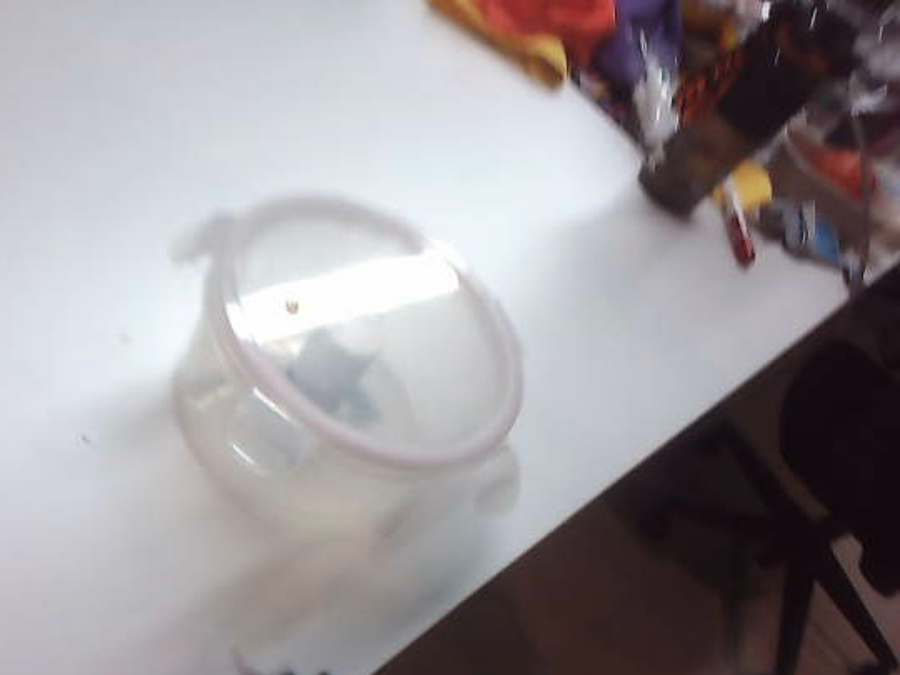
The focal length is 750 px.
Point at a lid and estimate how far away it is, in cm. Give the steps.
Location: (354, 317)
Endpoints: (219, 253), (517, 413)
Span in the image = √((517 - 219)² + (413 - 253)²) = 338 px
True span ≈ 15.4 cm
Depth = focal length · true span / span in the image = 750 · 15.4 / 338 = 34.2 cm
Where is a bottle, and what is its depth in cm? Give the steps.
Location: (739, 104)
Endpoints: (712, 66), (772, 136)
Span in the image = √((772 - 712)² + (136 - 66)²) = 92 px
True span ≈ 8.4 cm
Depth = focal length · true span / span in the image = 750 · 8.4 / 92 = 68.5 cm
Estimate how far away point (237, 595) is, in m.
0.328
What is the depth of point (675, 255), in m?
0.719
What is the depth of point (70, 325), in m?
0.364
